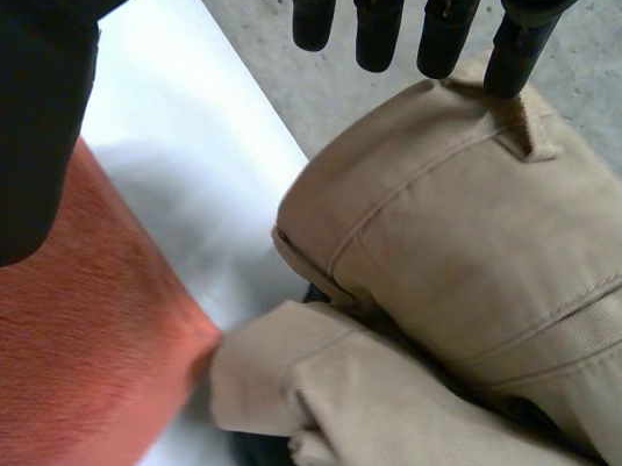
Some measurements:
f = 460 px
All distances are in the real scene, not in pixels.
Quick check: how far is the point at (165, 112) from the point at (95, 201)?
approximately 12.5 cm
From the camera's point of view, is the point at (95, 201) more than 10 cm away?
yes
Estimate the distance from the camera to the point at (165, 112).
approximately 31.2 cm
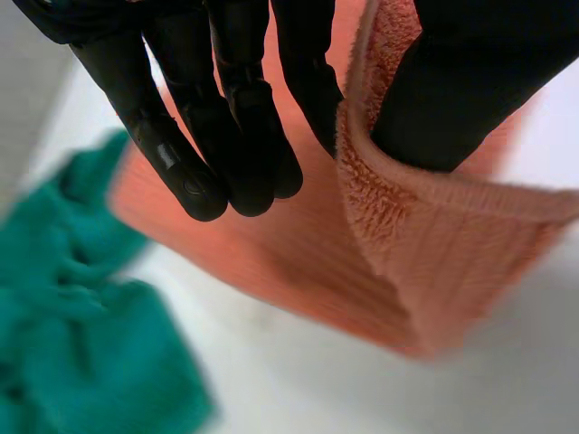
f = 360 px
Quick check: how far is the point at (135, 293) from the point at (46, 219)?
approximately 15.4 cm
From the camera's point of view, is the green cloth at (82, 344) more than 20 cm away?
yes
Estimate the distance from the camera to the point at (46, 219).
approximately 36.0 cm
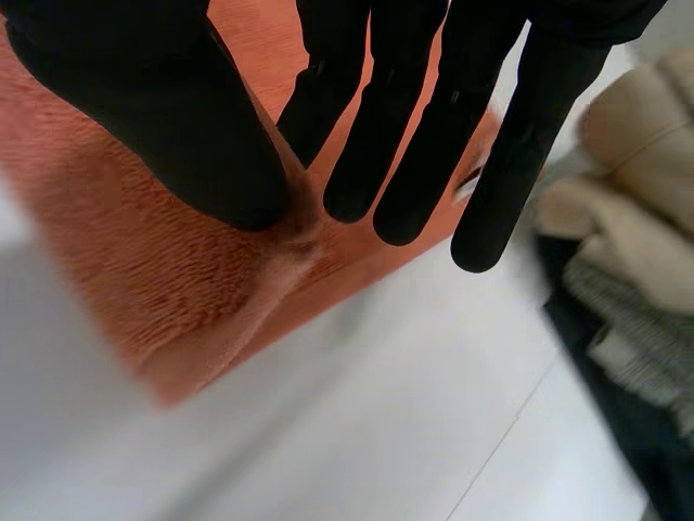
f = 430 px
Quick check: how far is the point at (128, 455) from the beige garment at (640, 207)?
approximately 26.9 cm
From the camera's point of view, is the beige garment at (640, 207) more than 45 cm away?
no
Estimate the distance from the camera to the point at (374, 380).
approximately 22.6 cm
